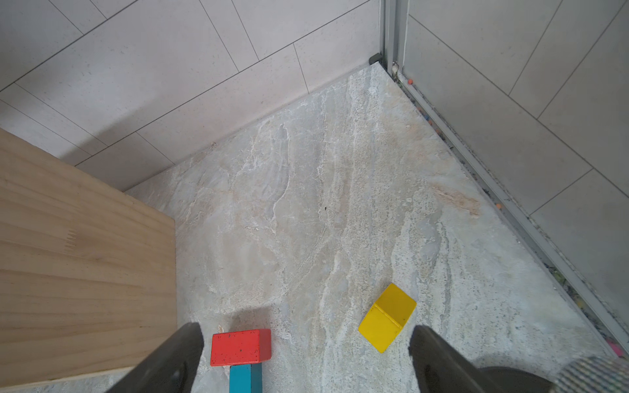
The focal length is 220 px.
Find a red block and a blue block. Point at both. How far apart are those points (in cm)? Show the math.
Red block: pixel (237, 347), depth ≈ 23.5 cm
Blue block: pixel (245, 374), depth ≈ 22.5 cm
Offset in the image plane ≈ 2.4 cm
Depth offset = 23.5 - 22.5 = 1.0 cm
Total distance = sqrt(offset in the image plane^2 + depth offset^2) = sqrt(2.4^2 + 1.0^2) = 2.6 cm
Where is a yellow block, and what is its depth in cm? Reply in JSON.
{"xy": [385, 320], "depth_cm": 20.4}
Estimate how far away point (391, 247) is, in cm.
25.4
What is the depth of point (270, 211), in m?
0.325
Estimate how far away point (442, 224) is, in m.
0.248
